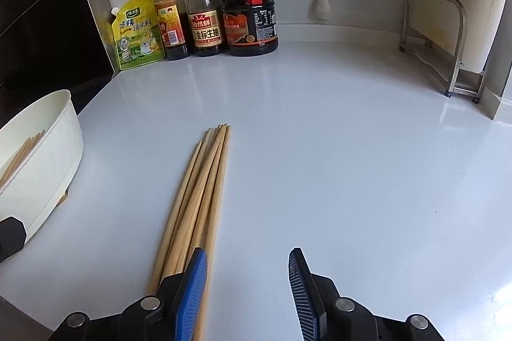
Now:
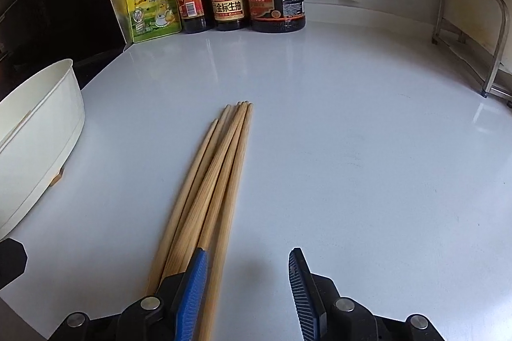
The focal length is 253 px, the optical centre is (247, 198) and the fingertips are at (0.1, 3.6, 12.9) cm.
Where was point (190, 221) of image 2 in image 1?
[183, 228]
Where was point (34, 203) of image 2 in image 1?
[43, 221]
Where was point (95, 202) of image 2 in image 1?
[100, 217]
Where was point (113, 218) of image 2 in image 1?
[116, 230]
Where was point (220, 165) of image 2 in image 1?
[205, 179]
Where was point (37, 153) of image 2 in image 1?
[46, 175]
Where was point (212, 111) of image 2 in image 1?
[197, 134]
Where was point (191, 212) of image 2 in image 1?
[183, 221]
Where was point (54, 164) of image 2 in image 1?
[61, 186]
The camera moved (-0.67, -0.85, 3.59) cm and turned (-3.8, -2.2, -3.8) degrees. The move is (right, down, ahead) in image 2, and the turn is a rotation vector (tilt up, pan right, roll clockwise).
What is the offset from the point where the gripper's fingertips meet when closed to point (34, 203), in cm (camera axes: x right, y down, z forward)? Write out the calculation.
Same point in image 1: (43, 221)
Lens distortion: too large to triangulate
Depth by eye ≈ 18.5 cm
Right of the camera ≈ -21.2 cm
Down from the camera ≈ 0.4 cm
From the fingertips = (right, down, depth) - fingertips = (-21.2, 0.4, 18.5) - (0.1, 3.6, 12.9) = (-21.3, -3.2, 5.6) cm
Would closing now pinch that exact spot? no
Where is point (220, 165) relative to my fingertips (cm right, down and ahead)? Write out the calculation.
Same point in image 1: (205, 179)
Lens distortion: small
Corrected for the turn = (205, 179) rotated by (3.8, 2.2, 3.8) degrees = (217, 160)
Parallax in y = 160 - 165 = -5 px, too small to triangulate
Depth by eye ≈ 18.2 cm
Right of the camera = (x - centre x) * depth / focal length = (220 - 247) * 18.2 / 253 = -1.9 cm
Down from the camera = (y - centre y) * depth / focal length = (165 - 198) * 18.2 / 253 = -2.4 cm
From the fingertips = (right, down, depth) - fingertips = (-1.9, -2.4, 18.2) - (0.1, 3.6, 12.9) = (-2.0, -6.0, 5.3) cm
Would closing now pinch that exact spot? no
